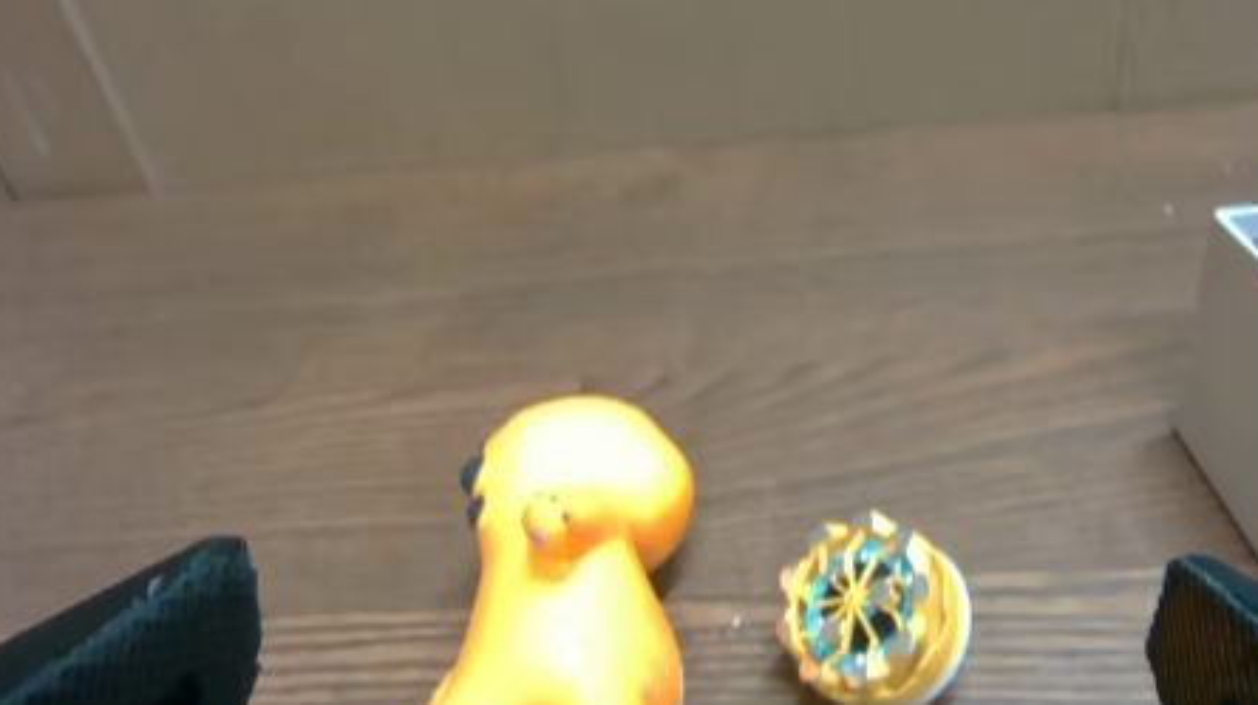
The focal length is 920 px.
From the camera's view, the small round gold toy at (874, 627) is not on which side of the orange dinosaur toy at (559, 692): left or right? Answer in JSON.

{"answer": "left"}

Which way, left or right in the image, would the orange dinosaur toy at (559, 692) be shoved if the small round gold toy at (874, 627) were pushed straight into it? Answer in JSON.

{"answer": "left"}

